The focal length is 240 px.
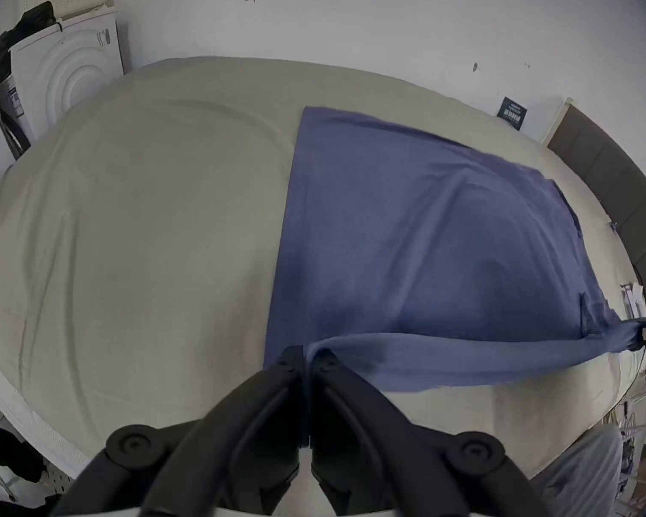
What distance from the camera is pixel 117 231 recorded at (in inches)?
7.78

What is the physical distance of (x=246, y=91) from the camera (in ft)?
1.39

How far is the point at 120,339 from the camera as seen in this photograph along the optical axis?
5.89 inches

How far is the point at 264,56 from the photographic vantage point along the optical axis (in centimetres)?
74.2

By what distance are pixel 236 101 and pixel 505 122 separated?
46.76 inches

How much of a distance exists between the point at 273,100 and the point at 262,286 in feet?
1.28

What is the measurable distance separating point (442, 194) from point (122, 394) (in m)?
0.41

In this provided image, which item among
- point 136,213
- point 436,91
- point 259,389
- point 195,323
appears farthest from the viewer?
point 436,91

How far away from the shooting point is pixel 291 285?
202mm

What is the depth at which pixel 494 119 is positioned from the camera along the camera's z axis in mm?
771

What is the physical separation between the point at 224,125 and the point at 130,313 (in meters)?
0.31

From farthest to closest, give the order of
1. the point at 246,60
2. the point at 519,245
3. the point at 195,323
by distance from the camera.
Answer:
the point at 246,60, the point at 519,245, the point at 195,323

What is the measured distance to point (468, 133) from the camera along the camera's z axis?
1.646 feet

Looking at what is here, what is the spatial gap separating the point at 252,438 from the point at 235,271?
0.16 metres

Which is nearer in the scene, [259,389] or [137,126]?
[259,389]

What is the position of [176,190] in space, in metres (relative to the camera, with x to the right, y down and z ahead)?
(-0.168, -0.078, 0.238)

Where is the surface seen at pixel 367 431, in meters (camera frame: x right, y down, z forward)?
(0.013, 0.049, 0.057)

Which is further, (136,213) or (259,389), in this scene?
(136,213)

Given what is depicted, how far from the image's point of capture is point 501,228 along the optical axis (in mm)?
284

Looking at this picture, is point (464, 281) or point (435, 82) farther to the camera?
point (435, 82)

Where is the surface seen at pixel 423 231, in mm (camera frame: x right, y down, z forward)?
(110, -28, 251)

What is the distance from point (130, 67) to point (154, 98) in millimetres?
841

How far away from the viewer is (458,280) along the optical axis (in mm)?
229
